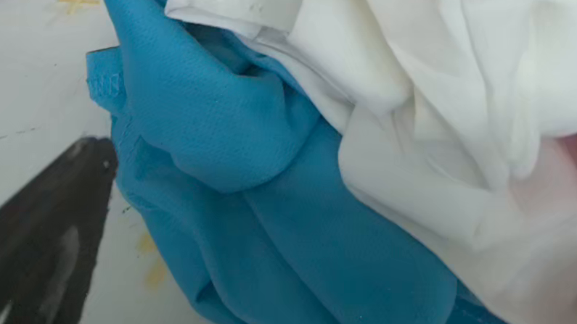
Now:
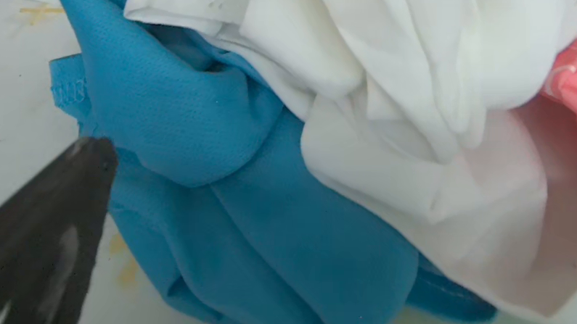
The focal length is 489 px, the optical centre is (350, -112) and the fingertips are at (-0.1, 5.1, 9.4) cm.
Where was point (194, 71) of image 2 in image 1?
[231, 73]
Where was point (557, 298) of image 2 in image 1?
out of view
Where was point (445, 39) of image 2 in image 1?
[504, 60]
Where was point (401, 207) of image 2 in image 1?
[442, 232]
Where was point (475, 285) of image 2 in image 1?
[515, 319]
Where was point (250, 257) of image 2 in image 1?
[282, 269]
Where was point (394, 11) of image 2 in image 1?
[451, 28]
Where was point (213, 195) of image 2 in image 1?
[245, 202]
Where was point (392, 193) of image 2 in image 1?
[433, 216]
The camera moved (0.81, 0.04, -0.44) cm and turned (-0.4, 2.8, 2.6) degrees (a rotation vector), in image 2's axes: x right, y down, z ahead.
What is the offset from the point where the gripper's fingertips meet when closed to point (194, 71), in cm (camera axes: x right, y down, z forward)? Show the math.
Match in image 1: (231, 73)
Lens distortion: small
Corrected for the turn = (231, 73) rotated by (0.4, -2.8, -2.6) degrees = (214, 77)
Disparity in x = 214 - 194 = 20 px
Pixels from centre = 214 - 350 = -136 px
Depth = (focal length * move right - pixels from centre * move ahead) / disparity = (489 * 0.81 - (-136) * (-0.44)) / 20 = (396.09 - 59.84) / 20 = 336.25 / 20 = 16.8 cm
Right of the camera ≈ -5.3 cm
Down from the camera ≈ 5.9 cm
From the fingertips = (right, down, depth) - fingertips = (-5.3, 5.9, 16.8) - (-0.1, 5.1, 9.4) = (-5.2, 0.8, 7.4) cm
Between the fingers? no
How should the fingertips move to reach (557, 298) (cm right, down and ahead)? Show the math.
Match in image 1: out of view, so can't triangulate
Estimated depth ≈ 14.1 cm
Right of the camera ≈ 6.0 cm
Down from the camera ≈ 11.1 cm
From the fingertips = (right, down, depth) - fingertips = (6.0, 11.1, 14.1) - (-0.1, 5.1, 9.4) = (6.1, 6.0, 4.7) cm
Between the fingers? no
